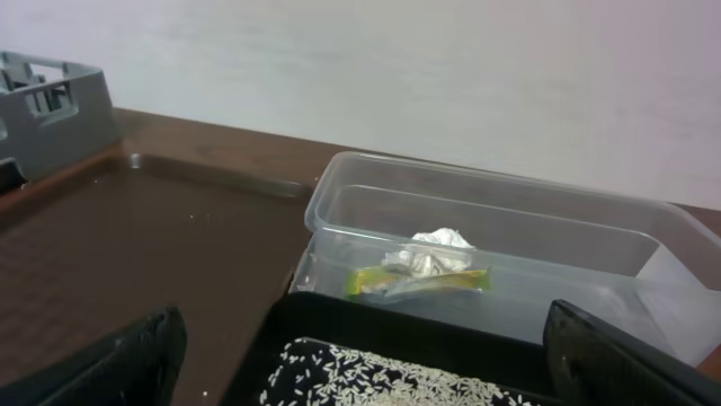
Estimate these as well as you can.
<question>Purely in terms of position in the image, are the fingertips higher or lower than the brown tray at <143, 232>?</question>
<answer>lower</answer>
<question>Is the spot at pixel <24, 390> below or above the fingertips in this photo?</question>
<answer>below</answer>
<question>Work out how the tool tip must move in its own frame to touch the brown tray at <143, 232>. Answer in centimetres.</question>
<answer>21.9 centimetres to the left / 11.1 centimetres down / 24.9 centimetres forward</answer>
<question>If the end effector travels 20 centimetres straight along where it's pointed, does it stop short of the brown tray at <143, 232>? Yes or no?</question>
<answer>yes</answer>
